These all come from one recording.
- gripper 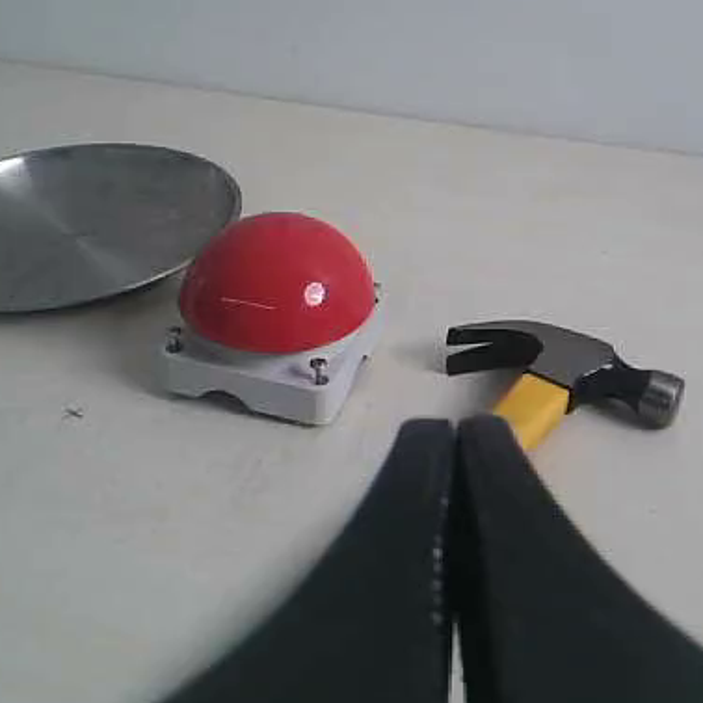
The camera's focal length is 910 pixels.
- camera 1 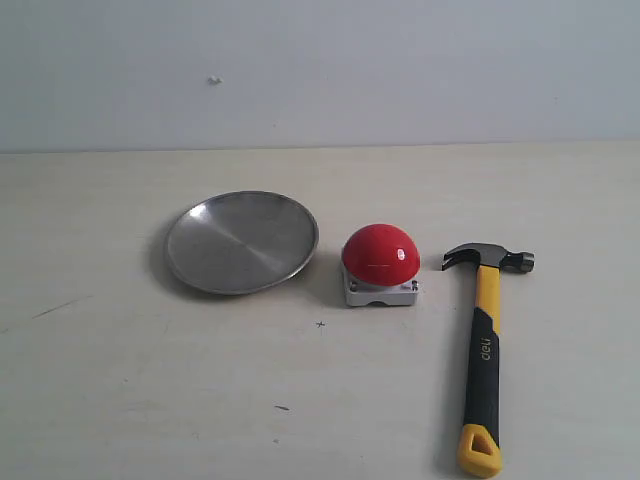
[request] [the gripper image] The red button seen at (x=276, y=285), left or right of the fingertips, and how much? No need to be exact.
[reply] That's 7 cm to the left.
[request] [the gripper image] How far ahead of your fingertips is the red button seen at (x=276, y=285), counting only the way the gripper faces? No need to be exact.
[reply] 28 cm from the fingertips.
